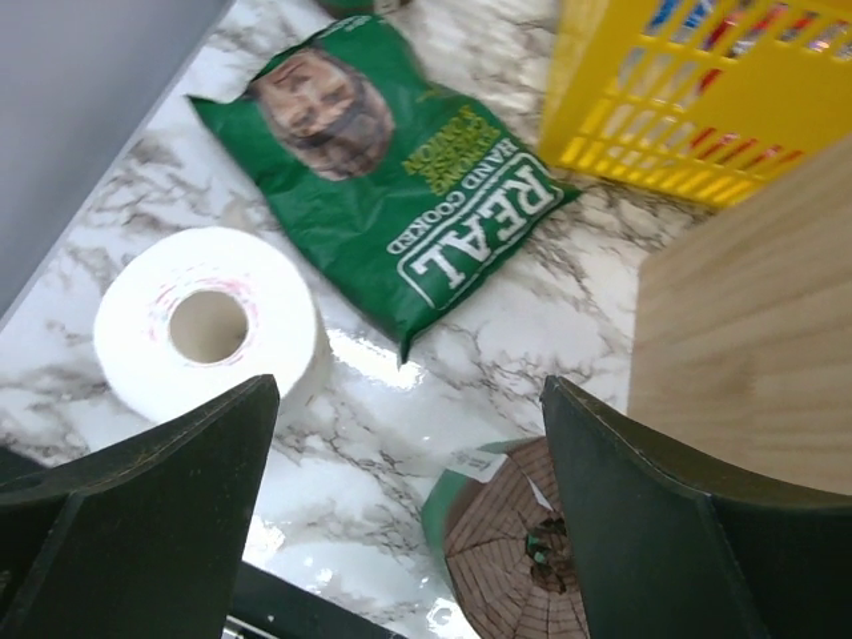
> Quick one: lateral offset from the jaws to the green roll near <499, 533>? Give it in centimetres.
Approximately 4.2 centimetres to the right.
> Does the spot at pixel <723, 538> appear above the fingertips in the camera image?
No.
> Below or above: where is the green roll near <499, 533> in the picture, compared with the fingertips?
In the picture, the green roll near <499, 533> is below the fingertips.
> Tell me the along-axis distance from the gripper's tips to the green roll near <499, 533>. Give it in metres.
0.008 metres from the fingertips.
